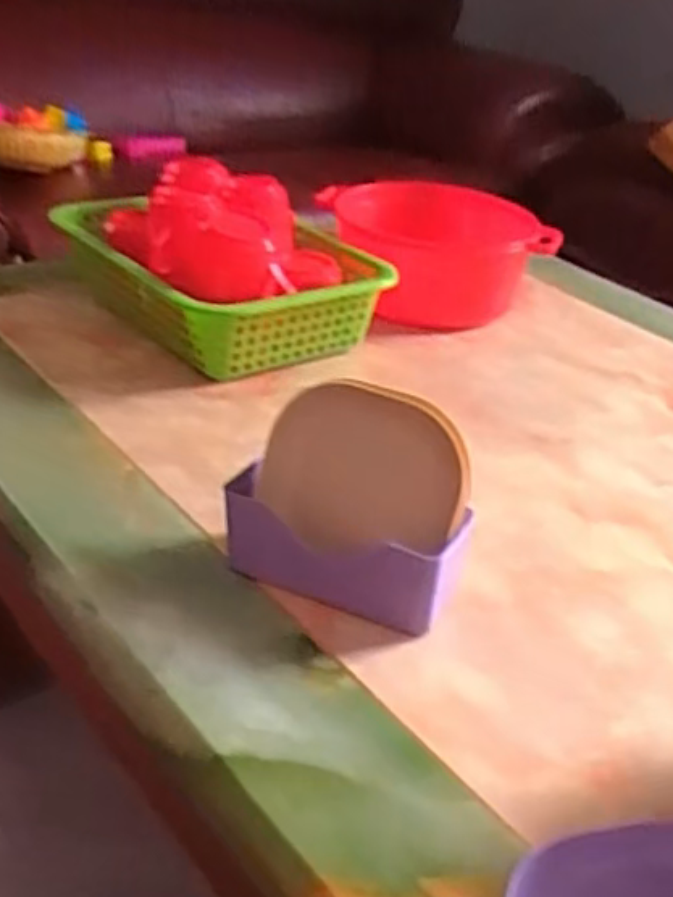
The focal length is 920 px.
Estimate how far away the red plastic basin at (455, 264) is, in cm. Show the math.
Endpoints: (317, 202), (560, 230)
Actual size ≈ 26.7 cm
Size in the image = sqrt((560 - 317)^2 + (230 - 202)^2) = 245 px
Distance from the camera = focal length * actual size / size in the image = 920 * 26.7 / 245 = 100.3 cm
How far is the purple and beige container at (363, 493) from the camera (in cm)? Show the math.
Endpoints: (224, 484), (457, 568)
Actual size ≈ 15.0 cm
Size in the image = sqrt((457 - 224)^2 + (568 - 484)^2) = 248 px
Distance from the camera = focal length * actual size / size in the image = 920 * 15.0 / 248 = 55.6 cm
